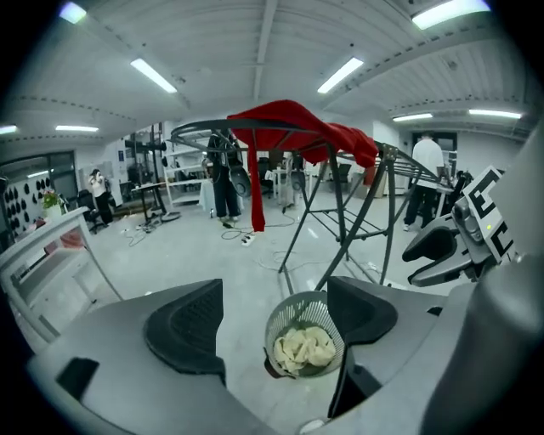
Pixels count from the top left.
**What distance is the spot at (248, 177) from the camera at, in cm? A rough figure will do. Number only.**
183

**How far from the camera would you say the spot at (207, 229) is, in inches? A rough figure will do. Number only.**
69

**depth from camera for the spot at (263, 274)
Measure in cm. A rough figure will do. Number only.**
98

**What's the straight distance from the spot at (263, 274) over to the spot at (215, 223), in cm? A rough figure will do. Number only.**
135

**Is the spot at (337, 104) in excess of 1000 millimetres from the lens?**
yes

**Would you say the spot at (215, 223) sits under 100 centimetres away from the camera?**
no

